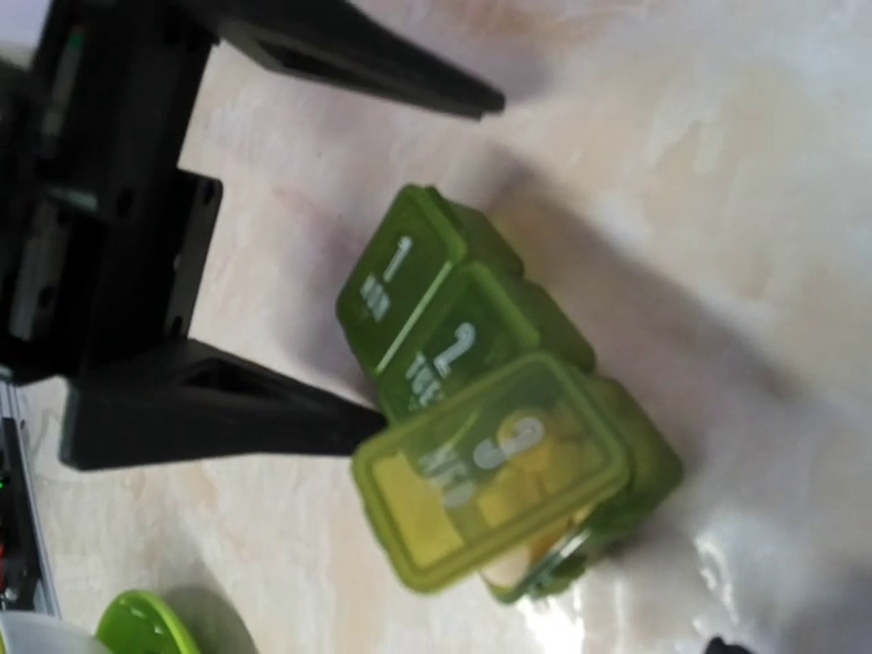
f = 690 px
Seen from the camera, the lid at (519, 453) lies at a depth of 10.7 cm.
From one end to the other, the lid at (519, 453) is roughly 4.0 cm.
